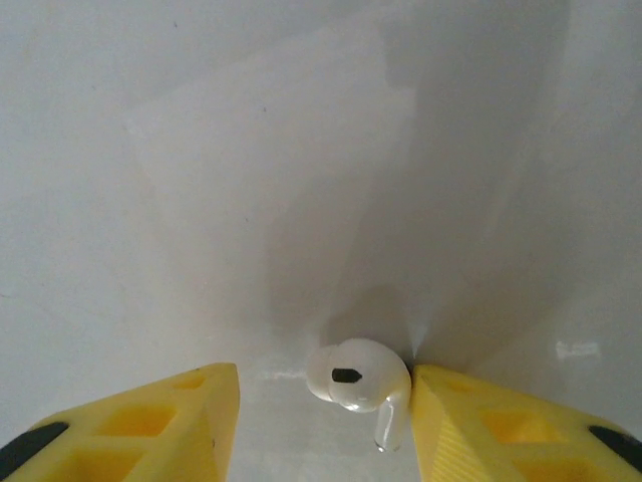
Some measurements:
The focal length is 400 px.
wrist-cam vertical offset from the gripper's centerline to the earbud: up by 1.2 centimeters
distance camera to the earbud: 8.0 centimeters
